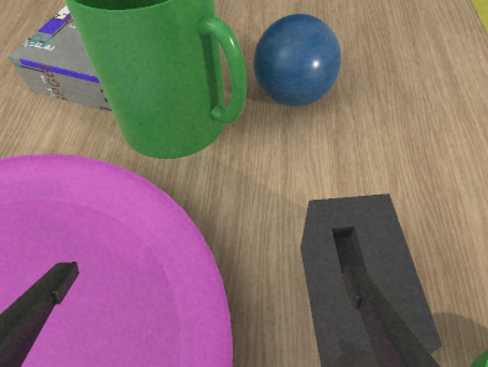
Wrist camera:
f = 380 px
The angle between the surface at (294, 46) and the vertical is 53°.
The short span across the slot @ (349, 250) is 1 cm.
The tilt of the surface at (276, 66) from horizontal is 64°.
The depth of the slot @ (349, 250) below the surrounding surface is 1 cm.
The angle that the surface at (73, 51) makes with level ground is 0°.
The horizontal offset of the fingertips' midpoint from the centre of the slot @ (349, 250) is 7 cm.
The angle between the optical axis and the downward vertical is 37°.
